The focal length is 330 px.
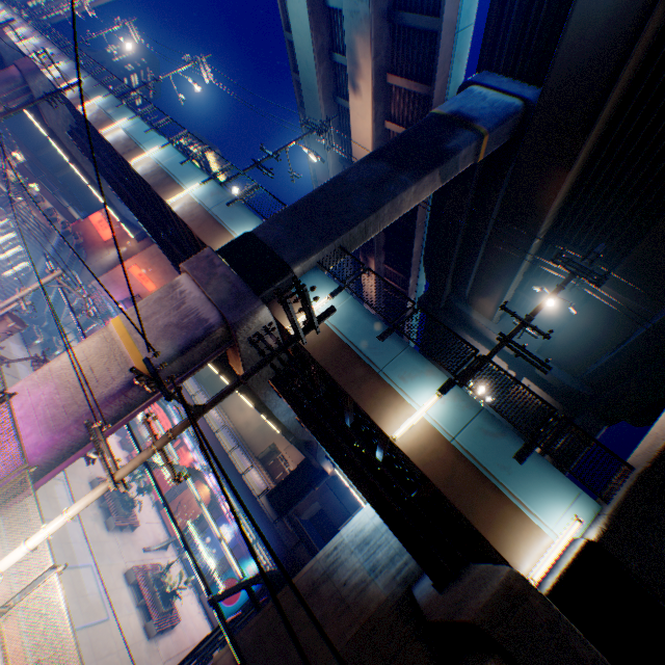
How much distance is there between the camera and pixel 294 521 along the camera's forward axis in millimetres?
42844

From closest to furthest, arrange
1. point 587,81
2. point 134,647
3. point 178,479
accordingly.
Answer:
1. point 178,479
2. point 587,81
3. point 134,647

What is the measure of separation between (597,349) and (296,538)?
107 feet

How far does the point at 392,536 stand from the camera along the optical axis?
1557cm

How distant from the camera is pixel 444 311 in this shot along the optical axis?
29125 mm

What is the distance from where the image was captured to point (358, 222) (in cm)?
1305

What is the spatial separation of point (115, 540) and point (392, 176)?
27.4 metres

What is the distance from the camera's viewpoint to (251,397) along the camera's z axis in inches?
684

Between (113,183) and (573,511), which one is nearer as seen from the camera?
(573,511)

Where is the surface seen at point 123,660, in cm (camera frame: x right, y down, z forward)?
(-1038, 1625, 1648)

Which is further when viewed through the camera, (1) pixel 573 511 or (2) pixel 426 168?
(2) pixel 426 168

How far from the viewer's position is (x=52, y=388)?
10.8 meters

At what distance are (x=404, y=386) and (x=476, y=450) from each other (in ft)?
8.30

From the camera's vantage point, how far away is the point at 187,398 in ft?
111

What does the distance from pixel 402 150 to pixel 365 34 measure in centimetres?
854

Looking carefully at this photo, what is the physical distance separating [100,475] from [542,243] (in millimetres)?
34991

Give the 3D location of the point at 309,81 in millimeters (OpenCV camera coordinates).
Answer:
(-1670, -17924, 23750)

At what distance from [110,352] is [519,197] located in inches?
813

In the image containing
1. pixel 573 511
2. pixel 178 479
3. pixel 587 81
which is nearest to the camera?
pixel 178 479

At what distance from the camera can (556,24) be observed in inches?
549

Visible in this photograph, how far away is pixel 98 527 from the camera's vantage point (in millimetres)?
21266

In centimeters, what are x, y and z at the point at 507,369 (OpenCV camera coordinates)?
(1384, 292, 2628)
